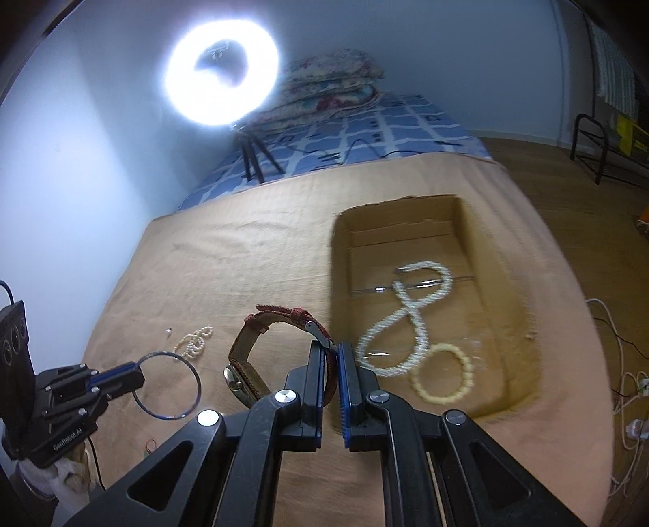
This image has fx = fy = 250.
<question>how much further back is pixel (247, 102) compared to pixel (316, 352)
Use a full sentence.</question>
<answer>In this image, pixel (247, 102) is behind pixel (316, 352) by roughly 13.9 in.</answer>
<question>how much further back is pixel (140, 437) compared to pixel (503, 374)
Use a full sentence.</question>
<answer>In this image, pixel (140, 437) is behind pixel (503, 374) by roughly 2.2 in.</answer>
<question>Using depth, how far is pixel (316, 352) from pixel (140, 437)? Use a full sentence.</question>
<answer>The vector from pixel (316, 352) to pixel (140, 437) has a length of 14.1 in.</answer>
